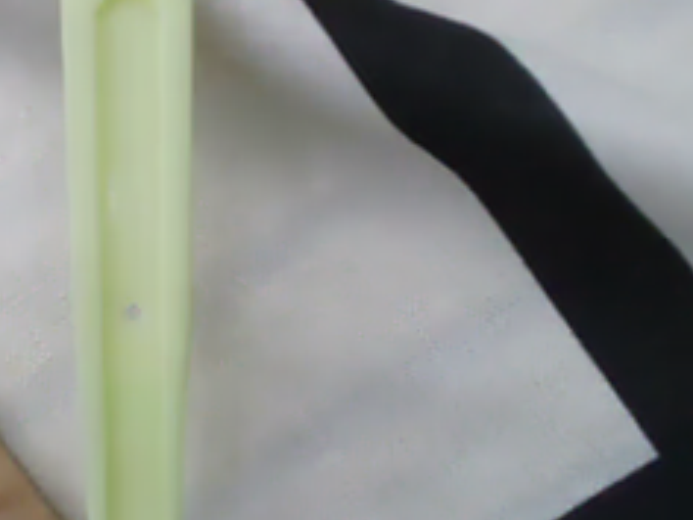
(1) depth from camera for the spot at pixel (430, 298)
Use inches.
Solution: 11.2 in.
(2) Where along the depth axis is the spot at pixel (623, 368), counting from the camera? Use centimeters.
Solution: 29.0 cm.
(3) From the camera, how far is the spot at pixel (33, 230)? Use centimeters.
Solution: 27.8 cm.
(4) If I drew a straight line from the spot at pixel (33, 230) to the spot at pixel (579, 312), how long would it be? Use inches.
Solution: 4.6 in.
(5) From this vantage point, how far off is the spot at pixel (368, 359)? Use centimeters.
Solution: 28.6 cm.
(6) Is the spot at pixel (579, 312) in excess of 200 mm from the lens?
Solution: Yes.
